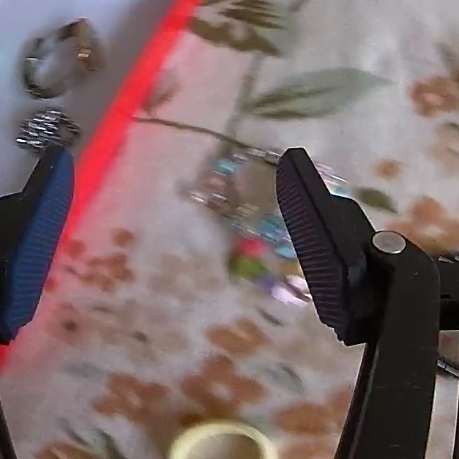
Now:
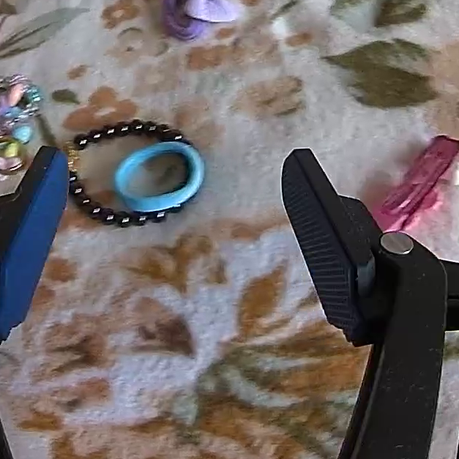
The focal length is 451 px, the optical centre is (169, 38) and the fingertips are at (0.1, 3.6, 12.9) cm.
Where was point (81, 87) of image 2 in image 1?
[396, 191]
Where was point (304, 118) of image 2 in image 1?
out of view
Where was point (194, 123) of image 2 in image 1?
out of view
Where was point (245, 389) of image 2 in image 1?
out of view
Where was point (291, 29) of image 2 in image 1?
out of view
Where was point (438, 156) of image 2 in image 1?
out of view
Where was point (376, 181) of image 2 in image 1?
out of view
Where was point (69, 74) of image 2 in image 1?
[378, 168]
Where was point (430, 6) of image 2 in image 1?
out of view
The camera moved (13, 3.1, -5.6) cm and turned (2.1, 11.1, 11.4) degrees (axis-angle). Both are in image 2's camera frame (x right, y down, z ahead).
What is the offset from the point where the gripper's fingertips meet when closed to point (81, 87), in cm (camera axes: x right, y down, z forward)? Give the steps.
In image 1: (396, 191)
Lens distortion: too large to triangulate
Depth by eye ≈ 24.8 cm
Right of the camera = (x − centre x) × depth / focal length = (81 − 169) × 24.8 / 451 = -4.8 cm
Down from the camera = (y − centre y) × depth / focal length = (87 − 38) × 24.8 / 451 = 2.7 cm
Offset = (right, down, depth) − fingertips = (-4.8, 2.7, 24.8) − (0.1, 3.6, 12.9) = (-4.9, -0.9, 11.9) cm
Would the fingertips close on that exact spot? no
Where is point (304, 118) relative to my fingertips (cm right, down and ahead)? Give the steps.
In image 1: out of view, so can't triangulate
Depth by eye ≈ 18.4 cm
Right of the camera ≈ 5.8 cm
Down from the camera ≈ 3.4 cm
Offset = (right, down, depth) − fingertips = (5.8, 3.4, 18.4) − (0.1, 3.6, 12.9) = (5.7, -0.2, 5.5) cm
Would the fingertips close on that exact spot? no
